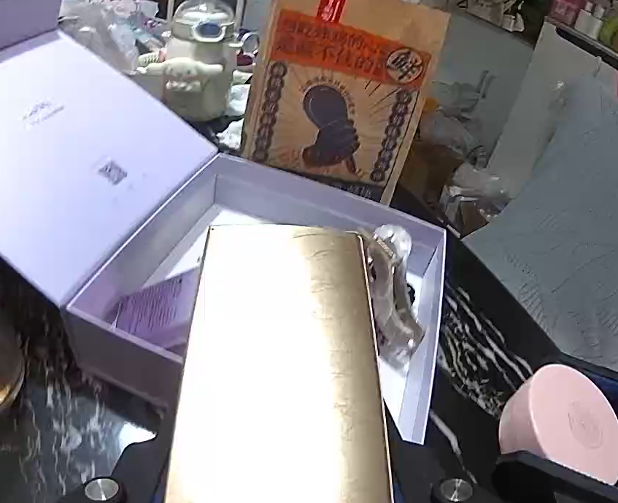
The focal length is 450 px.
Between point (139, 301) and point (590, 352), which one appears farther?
point (590, 352)

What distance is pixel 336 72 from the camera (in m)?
0.365

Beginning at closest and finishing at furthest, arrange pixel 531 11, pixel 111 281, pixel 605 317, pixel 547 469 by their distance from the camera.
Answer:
pixel 547 469 < pixel 111 281 < pixel 605 317 < pixel 531 11

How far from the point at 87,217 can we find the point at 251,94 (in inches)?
7.05

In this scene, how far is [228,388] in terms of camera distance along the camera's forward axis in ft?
0.290

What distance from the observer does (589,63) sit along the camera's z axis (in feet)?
4.296

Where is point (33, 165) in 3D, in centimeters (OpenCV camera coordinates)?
(-19.0, -6.4, 26.6)

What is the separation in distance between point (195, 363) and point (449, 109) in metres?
2.262

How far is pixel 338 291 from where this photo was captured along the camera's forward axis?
0.361 ft

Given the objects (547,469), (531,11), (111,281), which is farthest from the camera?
(531,11)

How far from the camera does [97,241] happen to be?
27.1 cm

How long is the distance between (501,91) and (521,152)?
566mm

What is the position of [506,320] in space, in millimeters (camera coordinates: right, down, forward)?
(194, 63, 403)

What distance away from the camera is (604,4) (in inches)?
48.89

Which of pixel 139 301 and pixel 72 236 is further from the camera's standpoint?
pixel 139 301

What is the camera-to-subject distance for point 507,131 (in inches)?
67.33

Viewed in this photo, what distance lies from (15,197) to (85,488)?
245mm

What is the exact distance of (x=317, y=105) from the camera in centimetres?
38.3

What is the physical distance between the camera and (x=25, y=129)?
0.912ft

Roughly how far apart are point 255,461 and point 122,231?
0.248m

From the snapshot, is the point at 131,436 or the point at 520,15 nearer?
the point at 131,436

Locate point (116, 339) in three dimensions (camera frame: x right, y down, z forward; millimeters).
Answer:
(-109, 49, 233)

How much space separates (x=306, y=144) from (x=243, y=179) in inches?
2.65
